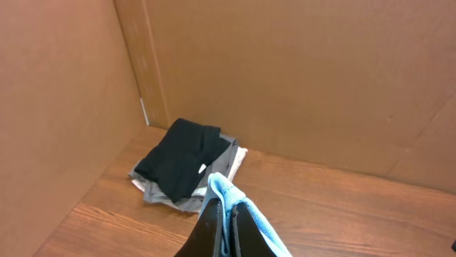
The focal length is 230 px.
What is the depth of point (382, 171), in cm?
78.2
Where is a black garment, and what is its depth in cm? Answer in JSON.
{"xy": [190, 146], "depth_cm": 69.4}
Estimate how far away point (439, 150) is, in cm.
67.5
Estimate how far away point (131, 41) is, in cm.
71.2
